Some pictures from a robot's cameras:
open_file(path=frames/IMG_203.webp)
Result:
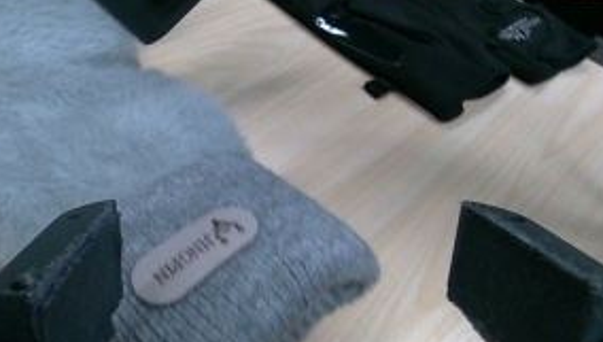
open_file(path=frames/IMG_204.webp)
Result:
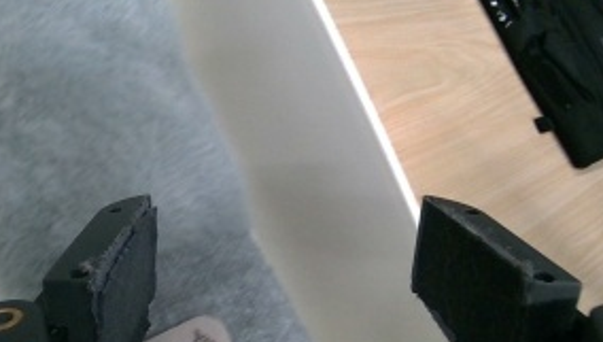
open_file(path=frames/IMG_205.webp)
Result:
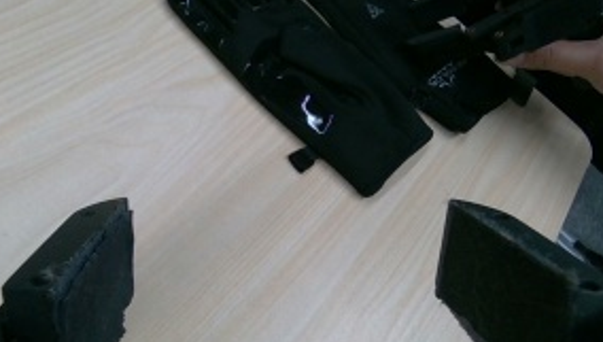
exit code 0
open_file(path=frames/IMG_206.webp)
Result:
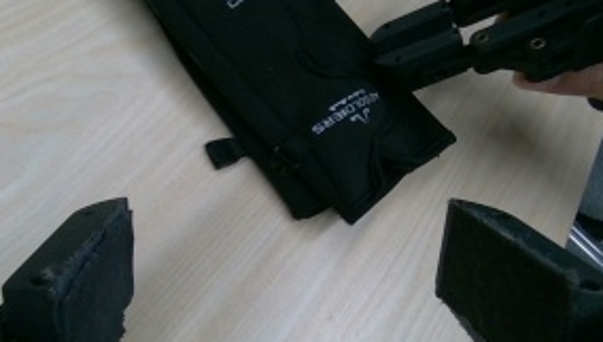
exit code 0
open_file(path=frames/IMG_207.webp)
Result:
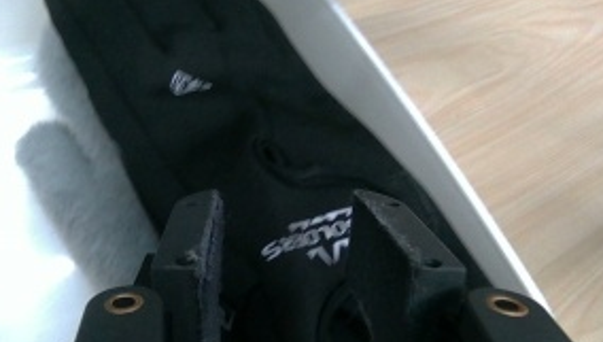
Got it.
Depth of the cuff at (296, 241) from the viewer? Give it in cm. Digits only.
13.8
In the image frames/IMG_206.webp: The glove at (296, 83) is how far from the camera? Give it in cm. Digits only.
22.8
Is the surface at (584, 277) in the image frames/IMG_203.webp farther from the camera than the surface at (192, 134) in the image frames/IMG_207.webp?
no
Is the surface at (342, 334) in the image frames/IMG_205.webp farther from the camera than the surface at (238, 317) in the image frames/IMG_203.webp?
yes
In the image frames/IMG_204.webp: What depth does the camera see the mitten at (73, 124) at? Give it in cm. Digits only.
14.1
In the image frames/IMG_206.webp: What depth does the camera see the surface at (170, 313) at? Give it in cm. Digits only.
17.2
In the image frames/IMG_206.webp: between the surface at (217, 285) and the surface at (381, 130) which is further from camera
surface at (381, 130)
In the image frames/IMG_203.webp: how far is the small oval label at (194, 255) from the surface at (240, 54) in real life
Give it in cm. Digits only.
20.2
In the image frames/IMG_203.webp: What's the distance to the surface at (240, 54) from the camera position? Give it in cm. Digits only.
29.2
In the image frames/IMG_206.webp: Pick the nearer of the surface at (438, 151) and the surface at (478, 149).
surface at (438, 151)
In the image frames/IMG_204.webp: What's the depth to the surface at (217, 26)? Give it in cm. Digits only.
20.8
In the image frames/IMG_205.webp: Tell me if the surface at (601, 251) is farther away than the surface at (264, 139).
yes
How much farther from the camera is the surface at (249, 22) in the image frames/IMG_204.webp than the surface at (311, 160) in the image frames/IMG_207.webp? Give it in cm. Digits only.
4.0
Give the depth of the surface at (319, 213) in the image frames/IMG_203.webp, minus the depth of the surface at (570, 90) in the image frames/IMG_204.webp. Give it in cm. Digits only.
-28.8
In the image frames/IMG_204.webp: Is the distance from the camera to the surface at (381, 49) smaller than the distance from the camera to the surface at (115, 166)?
no
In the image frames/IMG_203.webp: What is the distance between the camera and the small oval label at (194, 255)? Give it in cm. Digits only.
11.4
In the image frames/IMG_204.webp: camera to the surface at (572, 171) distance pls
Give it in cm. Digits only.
40.8
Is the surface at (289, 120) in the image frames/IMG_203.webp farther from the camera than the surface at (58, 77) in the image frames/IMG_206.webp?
yes
